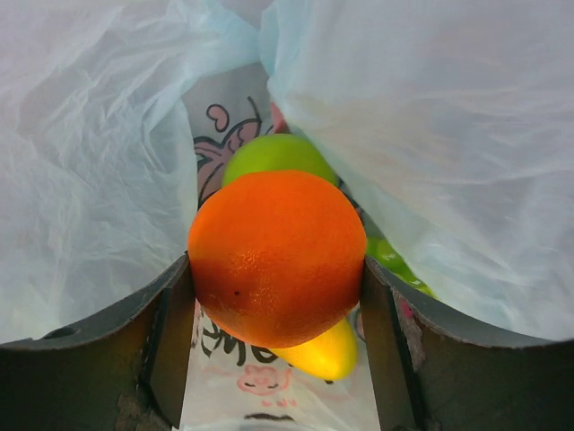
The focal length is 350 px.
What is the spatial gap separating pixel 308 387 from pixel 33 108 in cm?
21.6

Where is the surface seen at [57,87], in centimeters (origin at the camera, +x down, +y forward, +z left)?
(-6.3, 17.0, 11.2)

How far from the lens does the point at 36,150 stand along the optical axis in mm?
160

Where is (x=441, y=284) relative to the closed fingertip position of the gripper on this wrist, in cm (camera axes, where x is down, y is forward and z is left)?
(1.5, 3.6, -8.5)

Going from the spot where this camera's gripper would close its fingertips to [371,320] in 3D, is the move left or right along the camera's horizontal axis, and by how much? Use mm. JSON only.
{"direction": "right", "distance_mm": 32}

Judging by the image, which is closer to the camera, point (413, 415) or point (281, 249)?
point (413, 415)

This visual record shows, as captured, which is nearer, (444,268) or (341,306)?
(341,306)

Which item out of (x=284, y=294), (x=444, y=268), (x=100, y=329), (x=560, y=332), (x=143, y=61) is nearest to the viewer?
(x=100, y=329)

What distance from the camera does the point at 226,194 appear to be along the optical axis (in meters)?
0.135

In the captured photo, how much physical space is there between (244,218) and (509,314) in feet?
0.447

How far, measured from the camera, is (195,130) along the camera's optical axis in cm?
28.1

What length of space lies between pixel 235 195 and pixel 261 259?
28 mm

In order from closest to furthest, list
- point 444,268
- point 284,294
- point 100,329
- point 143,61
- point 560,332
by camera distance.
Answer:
1. point 100,329
2. point 284,294
3. point 560,332
4. point 444,268
5. point 143,61

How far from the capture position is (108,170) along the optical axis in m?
0.199

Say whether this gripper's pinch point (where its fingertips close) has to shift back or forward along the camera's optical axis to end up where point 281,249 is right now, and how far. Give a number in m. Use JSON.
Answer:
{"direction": "back", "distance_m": 0.027}

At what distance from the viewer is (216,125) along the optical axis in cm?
29.8

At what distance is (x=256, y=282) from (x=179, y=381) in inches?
1.54

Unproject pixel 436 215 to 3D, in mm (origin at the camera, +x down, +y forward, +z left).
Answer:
(0, 154, -66)

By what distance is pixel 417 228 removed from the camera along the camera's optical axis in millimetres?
169

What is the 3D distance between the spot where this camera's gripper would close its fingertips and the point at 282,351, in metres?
0.092

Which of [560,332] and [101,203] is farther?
[101,203]

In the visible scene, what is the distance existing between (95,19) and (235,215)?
138 mm

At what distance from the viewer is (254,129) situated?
0.304m

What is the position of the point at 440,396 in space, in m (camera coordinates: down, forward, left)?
(0.036, 0.069, -0.031)

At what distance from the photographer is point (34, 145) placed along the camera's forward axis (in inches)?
6.29

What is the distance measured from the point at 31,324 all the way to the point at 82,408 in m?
0.093

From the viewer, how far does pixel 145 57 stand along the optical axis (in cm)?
21.7
